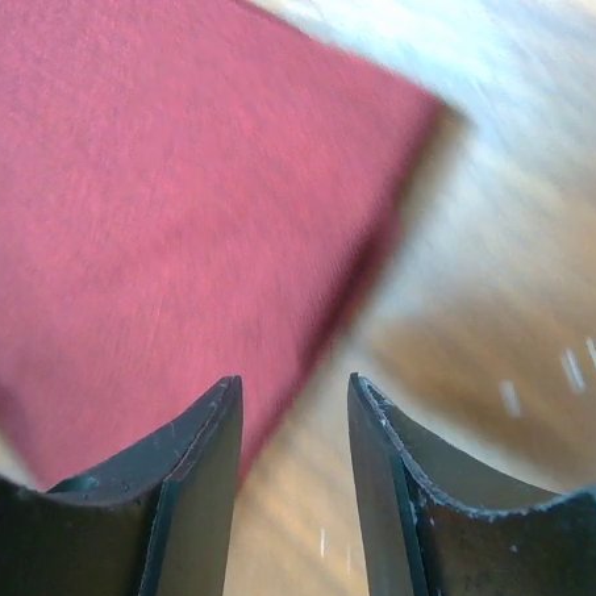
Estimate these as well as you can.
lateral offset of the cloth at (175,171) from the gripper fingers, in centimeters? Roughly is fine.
left by 5
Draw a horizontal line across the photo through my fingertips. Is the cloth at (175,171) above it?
yes
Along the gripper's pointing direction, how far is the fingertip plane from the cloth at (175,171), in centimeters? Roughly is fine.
10
